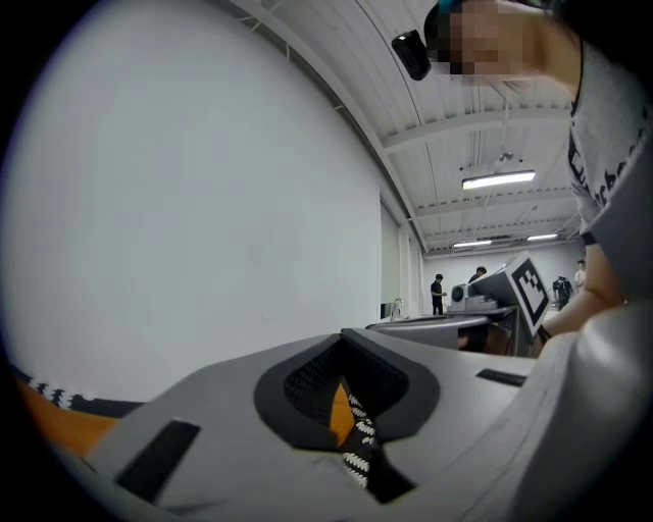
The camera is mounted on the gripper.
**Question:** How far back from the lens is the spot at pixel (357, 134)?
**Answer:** 60.6 in

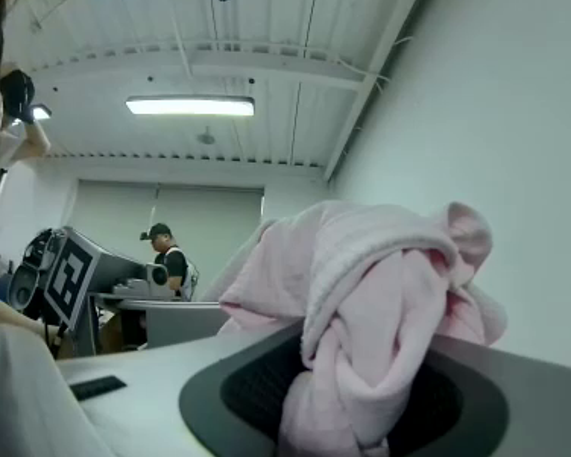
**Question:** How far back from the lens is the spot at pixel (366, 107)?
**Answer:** 84.3 in

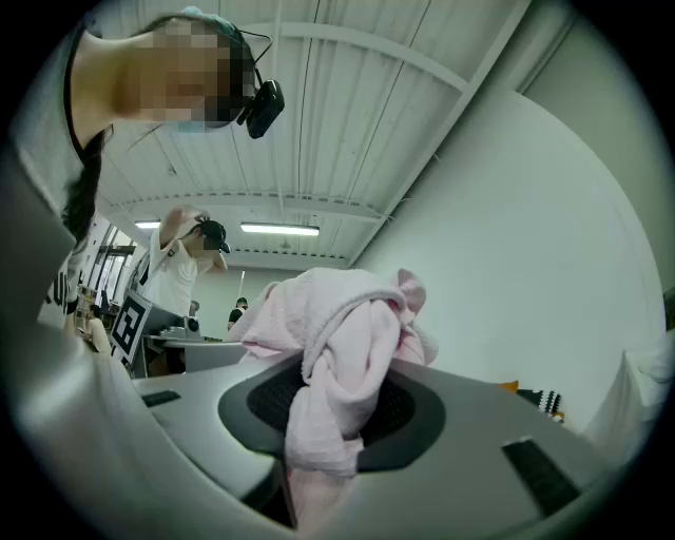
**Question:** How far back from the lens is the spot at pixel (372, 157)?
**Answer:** 63.6 in

